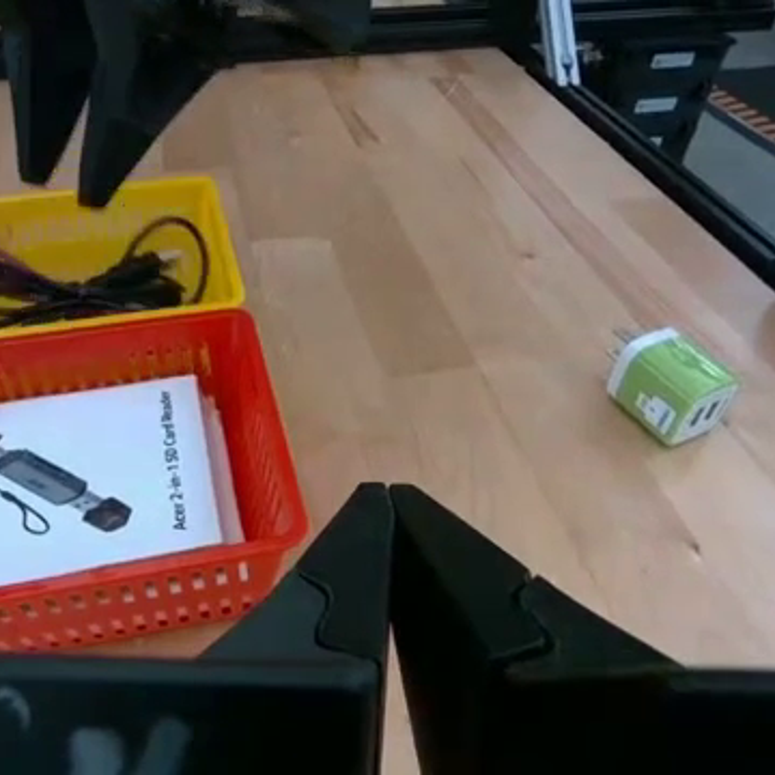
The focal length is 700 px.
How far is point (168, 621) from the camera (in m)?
0.221
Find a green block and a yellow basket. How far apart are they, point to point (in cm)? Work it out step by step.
Green block: at (672, 386), depth ≈ 28.5 cm
Yellow basket: at (65, 237), depth ≈ 35.3 cm
Offset across the image ≈ 28.3 cm
Depth offset = 35.3 - 28.5 = 6.8 cm
Distance = √(offset across the image² + depth offset²) = √(28.3² + 6.8²) = 29.1 cm
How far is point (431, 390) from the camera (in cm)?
32.1
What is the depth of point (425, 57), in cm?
65.4
